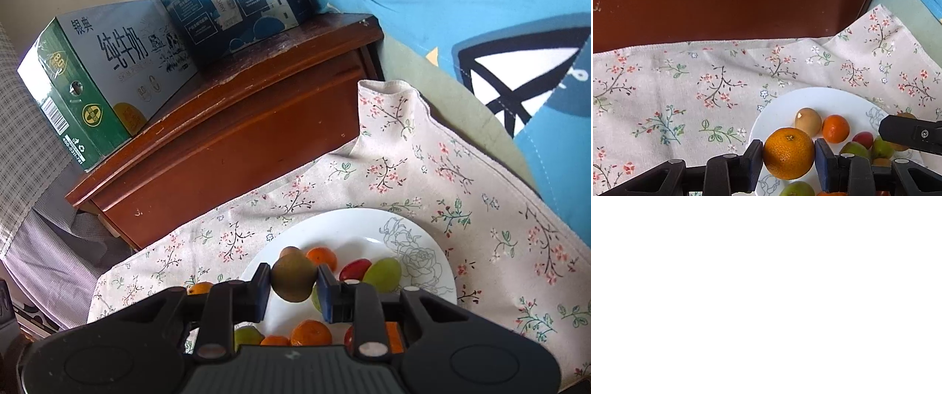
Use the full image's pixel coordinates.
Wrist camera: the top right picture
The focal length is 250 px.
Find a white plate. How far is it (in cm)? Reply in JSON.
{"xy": [824, 96], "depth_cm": 29.7}
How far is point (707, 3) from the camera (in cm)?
26.7
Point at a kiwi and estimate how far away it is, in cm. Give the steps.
Pixel: (808, 121)
Edges: (796, 113), (820, 129)
Span in pixels = sqrt((820 - 796)**2 + (129 - 113)**2) = 29 px
True span ~ 2.9 cm
Depth = focal length * true span / span in pixels = 250 * 2.9 / 29 = 25.0 cm
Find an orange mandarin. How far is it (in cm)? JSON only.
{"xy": [788, 152], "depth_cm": 14.1}
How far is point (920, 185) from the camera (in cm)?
8.0
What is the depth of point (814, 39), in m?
0.376
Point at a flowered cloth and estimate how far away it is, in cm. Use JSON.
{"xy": [639, 101], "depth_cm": 22.2}
